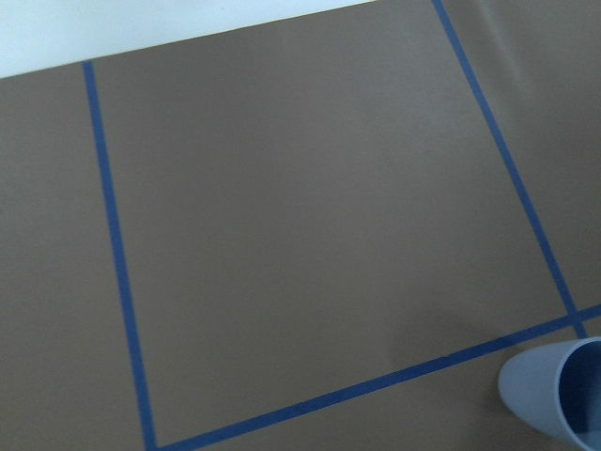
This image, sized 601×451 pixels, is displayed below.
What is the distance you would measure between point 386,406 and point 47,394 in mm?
297

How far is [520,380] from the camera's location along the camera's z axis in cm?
36.7

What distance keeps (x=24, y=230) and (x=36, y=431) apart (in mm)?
181

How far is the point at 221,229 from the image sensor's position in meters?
0.424

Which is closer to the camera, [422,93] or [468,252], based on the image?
[468,252]

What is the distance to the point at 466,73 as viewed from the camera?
1.590ft

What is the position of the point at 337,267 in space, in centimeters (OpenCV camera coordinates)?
(3.5, 3.8, 42.0)

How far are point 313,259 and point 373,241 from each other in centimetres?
6.2

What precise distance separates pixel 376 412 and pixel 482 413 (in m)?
0.097

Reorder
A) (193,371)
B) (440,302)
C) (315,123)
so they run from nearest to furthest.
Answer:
1. (193,371)
2. (440,302)
3. (315,123)

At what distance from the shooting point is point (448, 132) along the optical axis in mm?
465

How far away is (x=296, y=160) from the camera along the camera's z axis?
0.448 metres

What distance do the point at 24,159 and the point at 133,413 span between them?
0.270 meters

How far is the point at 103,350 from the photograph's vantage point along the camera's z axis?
0.389 meters

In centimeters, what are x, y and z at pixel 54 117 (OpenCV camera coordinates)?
(-25.2, -11.3, 44.7)

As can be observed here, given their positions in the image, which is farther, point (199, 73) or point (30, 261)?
point (199, 73)

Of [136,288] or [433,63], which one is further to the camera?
[433,63]

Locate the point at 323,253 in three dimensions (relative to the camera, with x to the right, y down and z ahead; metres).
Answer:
(0.022, 0.024, 0.423)

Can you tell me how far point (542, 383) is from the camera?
0.337 meters

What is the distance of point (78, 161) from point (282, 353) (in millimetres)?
276

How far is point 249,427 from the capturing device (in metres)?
0.379

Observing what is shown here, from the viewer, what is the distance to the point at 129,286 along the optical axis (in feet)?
1.330

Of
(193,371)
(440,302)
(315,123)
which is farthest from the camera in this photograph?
(315,123)
